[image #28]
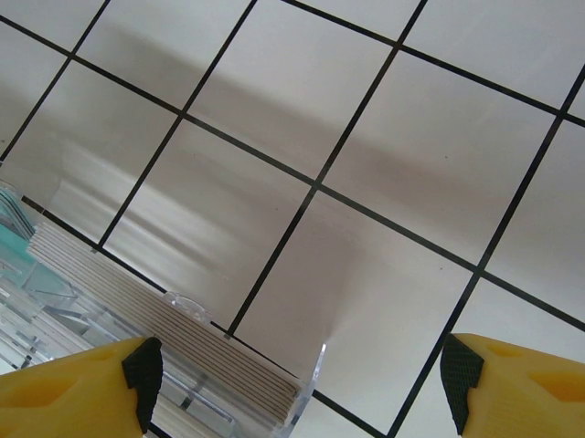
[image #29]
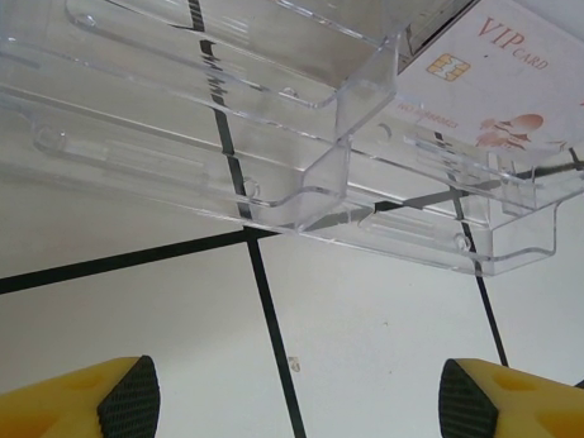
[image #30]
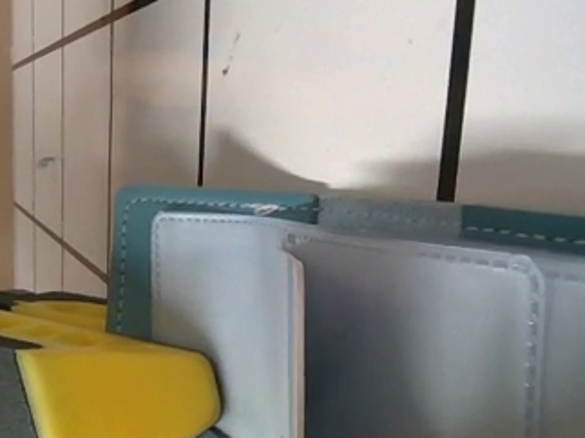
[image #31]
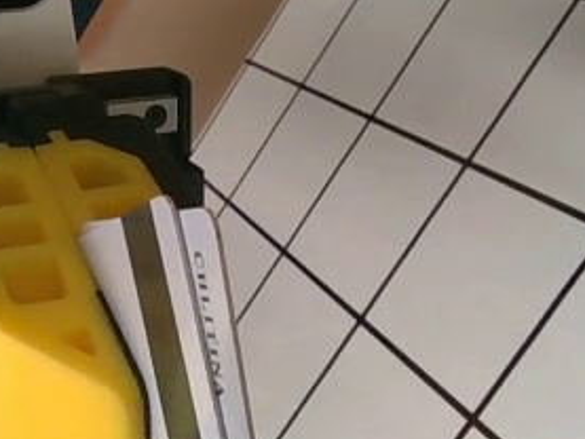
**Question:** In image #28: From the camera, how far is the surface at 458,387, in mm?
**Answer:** Approximately 85 mm

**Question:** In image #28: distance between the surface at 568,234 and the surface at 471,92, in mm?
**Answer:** Approximately 94 mm

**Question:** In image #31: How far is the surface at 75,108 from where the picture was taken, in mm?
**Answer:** Approximately 171 mm

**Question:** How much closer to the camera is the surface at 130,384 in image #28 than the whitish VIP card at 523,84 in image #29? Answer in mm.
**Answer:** 79 mm

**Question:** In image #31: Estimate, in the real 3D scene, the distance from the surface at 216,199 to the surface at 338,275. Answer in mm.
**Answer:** Approximately 181 mm

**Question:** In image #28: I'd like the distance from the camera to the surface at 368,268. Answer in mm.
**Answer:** Approximately 200 mm

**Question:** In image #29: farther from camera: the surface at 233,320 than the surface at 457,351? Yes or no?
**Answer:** No

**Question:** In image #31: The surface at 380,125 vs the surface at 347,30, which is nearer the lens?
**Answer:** The surface at 380,125

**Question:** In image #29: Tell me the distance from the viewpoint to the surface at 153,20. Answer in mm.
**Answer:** Approximately 165 mm

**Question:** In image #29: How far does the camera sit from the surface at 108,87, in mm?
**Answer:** Approximately 154 mm

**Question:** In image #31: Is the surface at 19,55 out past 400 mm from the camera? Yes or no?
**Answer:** No

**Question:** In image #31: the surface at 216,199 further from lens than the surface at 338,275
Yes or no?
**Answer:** Yes

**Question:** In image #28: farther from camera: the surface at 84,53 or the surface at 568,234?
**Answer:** The surface at 84,53

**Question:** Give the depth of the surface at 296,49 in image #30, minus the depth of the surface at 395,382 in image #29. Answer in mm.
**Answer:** -38 mm

